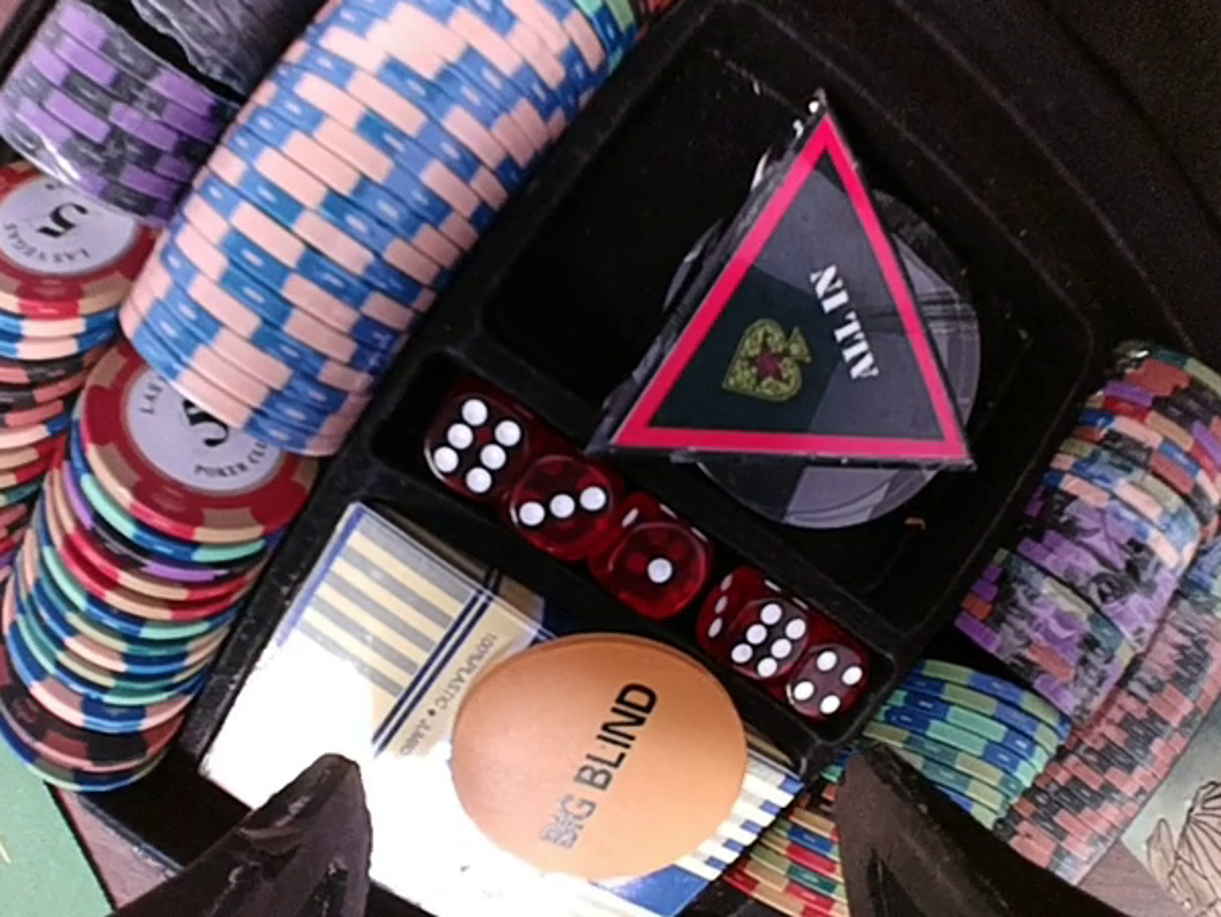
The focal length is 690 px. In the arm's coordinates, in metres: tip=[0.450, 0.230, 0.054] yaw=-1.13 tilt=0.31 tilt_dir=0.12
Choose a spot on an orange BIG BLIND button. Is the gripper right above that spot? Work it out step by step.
Orange BIG BLIND button: at (599, 755)
Spot straight below the gripper: (599, 766)
Offset right in the image ≈ 0.000 m
Offset up in the image ≈ 0.002 m
Image right, in the arm's axes = (cos(yaw), sin(yaw)) = (cos(-1.13), sin(-1.13)) = (0.427, -0.904)
Image up, in the arm's axes = (-sin(yaw), cos(yaw)) = (0.904, 0.427)
Move = offset right · image right + offset up · image up = 0.000 · (0.427, -0.904) + 0.002 · (0.904, 0.427) = (0.002, 0.001) m
Goal = tip + move = (0.450, 0.230) + (0.002, 0.001) = (0.452, 0.231) m
Length of the move = √(0.002² + 0.001²) = 0.002 m
Lined up (within 0.02 m)? 0.002 < 0.02, so yes
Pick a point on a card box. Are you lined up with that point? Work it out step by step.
Card box: at (372, 644)
Spot straight below the gripper: (599, 766)
Offset right in the image ≈ -0.034 m
Offset up in the image ≈ 0.021 m
Image right, in the arm's axes = (cos(yaw), sin(yaw)) = (cos(-1.13), sin(-1.13)) = (0.427, -0.904)
Image up, in the arm's axes = (-sin(yaw), cos(yaw)) = (0.904, 0.427)
Move = offset right · image right + offset up · image up = -0.034 · (0.427, -0.904) + 0.021 · (0.904, 0.427) = (0.004, 0.040) m
Goal = tip + move = (0.450, 0.230) + (0.004, 0.040) = (0.454, 0.270) m
Length of the move = √(0.004² + 0.040²) = 0.040 m
Lined up (within 0.02 m)? 0.040 ≥ 0.02, so no
